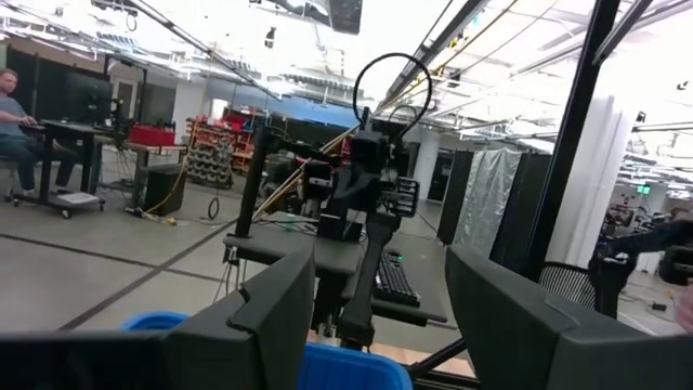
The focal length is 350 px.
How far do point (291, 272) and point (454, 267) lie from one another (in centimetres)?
4.6

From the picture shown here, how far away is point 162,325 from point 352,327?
0.327 meters

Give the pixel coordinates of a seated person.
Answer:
[13, 130]

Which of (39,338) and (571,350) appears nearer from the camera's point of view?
(39,338)

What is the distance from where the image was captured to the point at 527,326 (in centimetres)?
6.5

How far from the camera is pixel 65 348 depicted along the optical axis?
35 millimetres

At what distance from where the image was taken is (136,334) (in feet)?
0.116

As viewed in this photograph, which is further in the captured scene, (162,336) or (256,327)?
(256,327)

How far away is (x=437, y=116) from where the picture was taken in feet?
15.665

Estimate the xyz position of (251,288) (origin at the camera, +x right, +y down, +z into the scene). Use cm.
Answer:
(-2.1, 1.9, 7.4)

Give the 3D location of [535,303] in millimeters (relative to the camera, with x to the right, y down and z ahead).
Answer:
(36, 21, 68)

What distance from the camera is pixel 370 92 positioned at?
4.771 m

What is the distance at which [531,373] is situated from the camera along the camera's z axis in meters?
0.065

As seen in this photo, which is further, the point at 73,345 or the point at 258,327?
the point at 258,327

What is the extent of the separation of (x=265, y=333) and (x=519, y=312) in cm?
4.8

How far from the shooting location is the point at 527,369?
0.066m

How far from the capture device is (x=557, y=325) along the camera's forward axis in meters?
0.060
